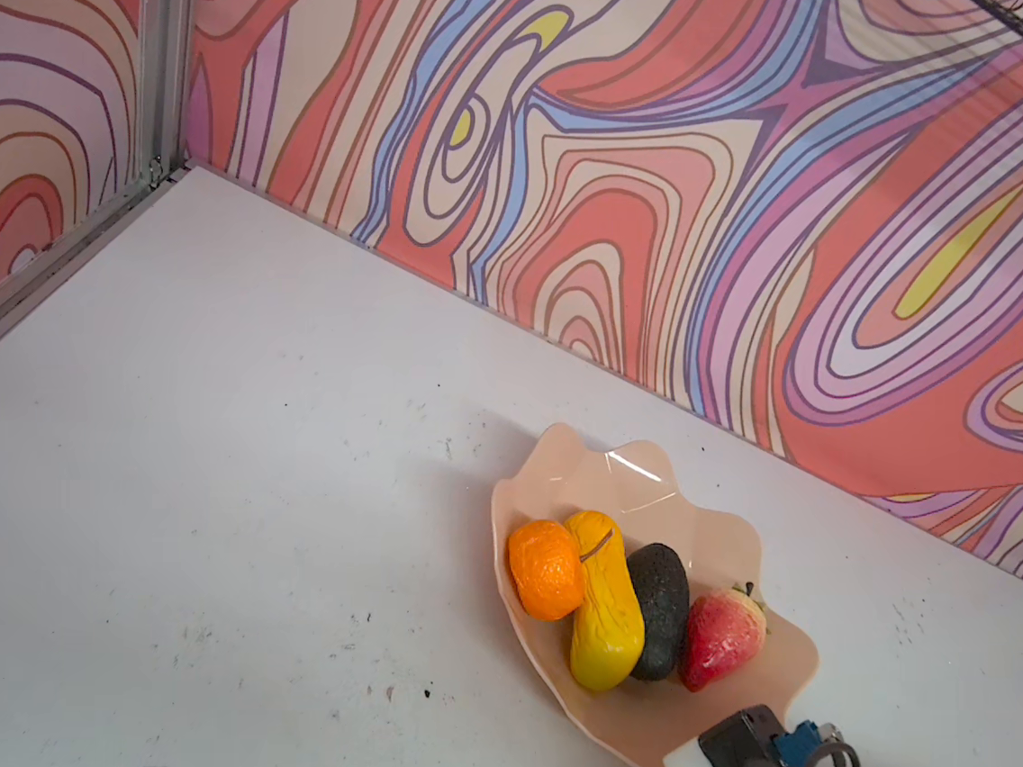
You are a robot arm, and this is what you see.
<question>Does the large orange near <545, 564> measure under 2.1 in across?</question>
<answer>Yes</answer>
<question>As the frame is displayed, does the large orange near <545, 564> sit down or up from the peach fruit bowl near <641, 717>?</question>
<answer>Up</answer>
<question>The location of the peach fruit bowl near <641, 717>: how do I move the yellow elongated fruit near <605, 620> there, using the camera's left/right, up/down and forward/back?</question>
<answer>Right by 1.0 in, down by 2.4 in, forward by 0.5 in</answer>
